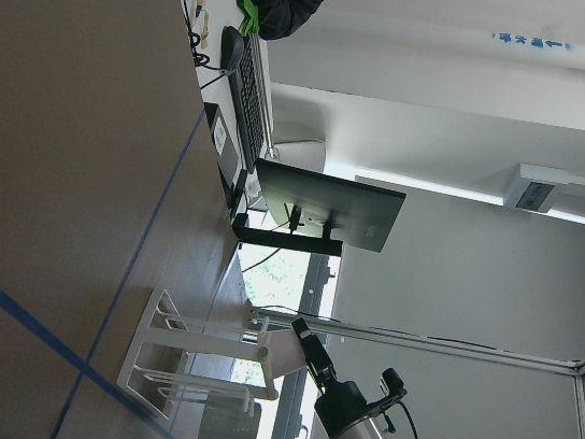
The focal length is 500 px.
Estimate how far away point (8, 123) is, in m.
0.361
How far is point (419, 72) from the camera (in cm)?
244.5
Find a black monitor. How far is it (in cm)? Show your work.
Pixel: (325, 208)
Edges: (266, 202), (391, 225)
Apparent size = √((391 - 266)² + (225 - 202)²) = 127 px
True size ≈ 30.7 cm
Depth = focal length × true size / apparent size = 500 × 30.7 / 127 = 120.9 cm
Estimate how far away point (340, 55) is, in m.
2.484
